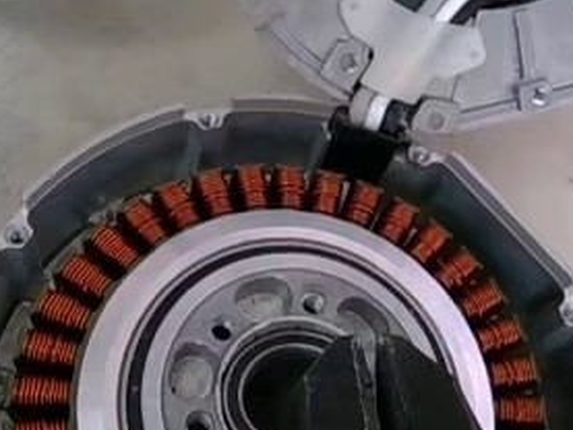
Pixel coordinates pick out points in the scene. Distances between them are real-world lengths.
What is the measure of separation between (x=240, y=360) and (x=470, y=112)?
5.4cm

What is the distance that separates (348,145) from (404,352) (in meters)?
0.050

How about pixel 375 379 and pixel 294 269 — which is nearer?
pixel 375 379

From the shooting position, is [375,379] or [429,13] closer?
[375,379]

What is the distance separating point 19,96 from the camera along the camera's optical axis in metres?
0.152

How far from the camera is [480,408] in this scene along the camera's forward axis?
11.6 centimetres

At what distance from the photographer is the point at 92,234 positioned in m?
0.120

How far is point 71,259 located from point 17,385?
0.020 meters

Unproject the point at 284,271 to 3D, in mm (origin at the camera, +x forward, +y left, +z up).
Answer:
(120, 0, -8)

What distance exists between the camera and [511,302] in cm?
13.1

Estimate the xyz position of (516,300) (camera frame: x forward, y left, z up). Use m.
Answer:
(0.130, -0.037, -0.014)

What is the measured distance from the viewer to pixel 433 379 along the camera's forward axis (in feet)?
0.274

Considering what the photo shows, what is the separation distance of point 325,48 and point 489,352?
2.07 inches

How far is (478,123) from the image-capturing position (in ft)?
0.437

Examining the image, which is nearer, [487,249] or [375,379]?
[375,379]

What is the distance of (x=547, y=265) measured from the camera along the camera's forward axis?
125 mm

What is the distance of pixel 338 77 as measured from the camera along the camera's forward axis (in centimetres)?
12.6

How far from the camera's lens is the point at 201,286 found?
116 millimetres

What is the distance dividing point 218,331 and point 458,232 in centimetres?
4.4

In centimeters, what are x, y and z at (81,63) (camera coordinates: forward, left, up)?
(15.8, 4.0, 2.9)
